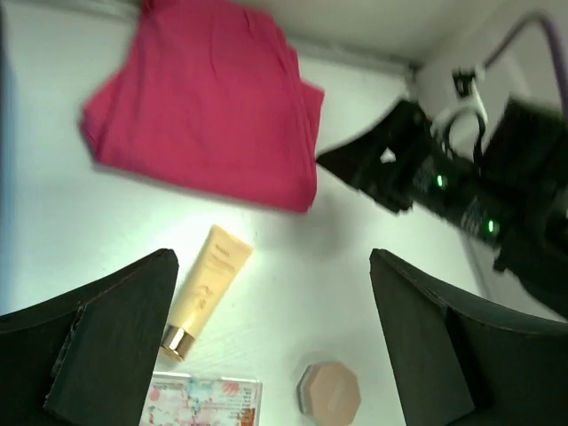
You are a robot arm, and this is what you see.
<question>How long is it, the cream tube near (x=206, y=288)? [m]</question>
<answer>Roughly 0.142 m.</answer>
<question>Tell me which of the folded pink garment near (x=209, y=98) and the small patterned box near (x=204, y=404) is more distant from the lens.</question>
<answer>The folded pink garment, by depth.</answer>
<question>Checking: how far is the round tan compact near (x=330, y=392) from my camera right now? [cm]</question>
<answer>That's 36.6 cm.</answer>
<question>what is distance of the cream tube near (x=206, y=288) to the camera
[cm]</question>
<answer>34.8 cm or so.</answer>
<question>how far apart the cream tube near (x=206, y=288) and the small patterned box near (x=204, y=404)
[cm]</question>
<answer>Roughly 10.6 cm in a straight line.</answer>
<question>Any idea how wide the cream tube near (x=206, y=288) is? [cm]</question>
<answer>Probably around 3.9 cm.</answer>
